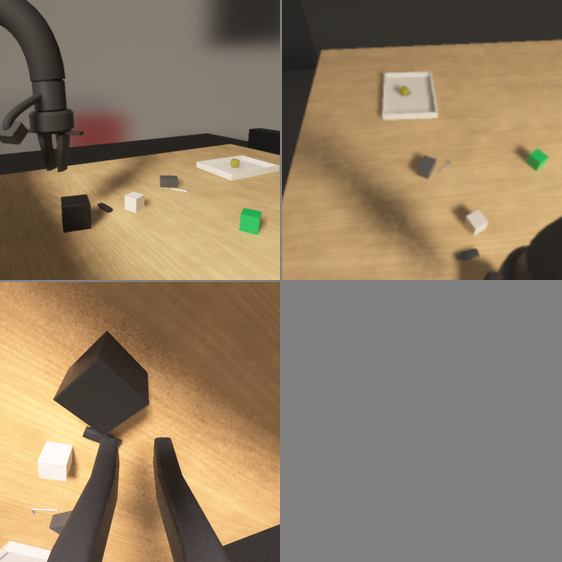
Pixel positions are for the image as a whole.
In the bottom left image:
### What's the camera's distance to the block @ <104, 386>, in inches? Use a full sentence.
The distance from the camera to the block @ <104, 386> is 6.4 inches.

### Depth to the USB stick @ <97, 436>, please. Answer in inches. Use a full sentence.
The USB stick @ <97, 436> is at a depth of 10.2 inches.

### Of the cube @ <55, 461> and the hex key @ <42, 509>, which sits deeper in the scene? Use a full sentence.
Comparing the cube @ <55, 461> with the hex key @ <42, 509>, the object at greater depth is the hex key.

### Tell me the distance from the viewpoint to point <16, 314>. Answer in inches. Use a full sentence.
In camera coordinates, point <16, 314> has a depth of 7.1 inches.

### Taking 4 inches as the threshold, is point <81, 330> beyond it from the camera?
Yes

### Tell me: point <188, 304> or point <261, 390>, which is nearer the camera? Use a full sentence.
In this photo, of point <188, 304> and point <261, 390>, the one closer to the camera is point <188, 304>.

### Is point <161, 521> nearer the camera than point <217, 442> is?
No

